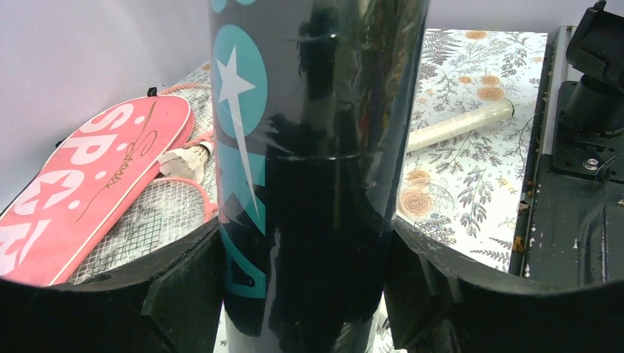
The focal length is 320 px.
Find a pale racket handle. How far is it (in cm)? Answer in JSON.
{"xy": [497, 112], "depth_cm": 42.1}
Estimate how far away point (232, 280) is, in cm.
10.9
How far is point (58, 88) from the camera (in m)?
0.56
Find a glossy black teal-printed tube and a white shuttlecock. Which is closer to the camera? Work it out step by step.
Glossy black teal-printed tube: pixel (315, 59), depth ≈ 7.2 cm
White shuttlecock: pixel (182, 162), depth ≈ 45.0 cm
Depths: 7.2 < 45.0
Answer: glossy black teal-printed tube
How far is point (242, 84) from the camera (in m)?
0.08
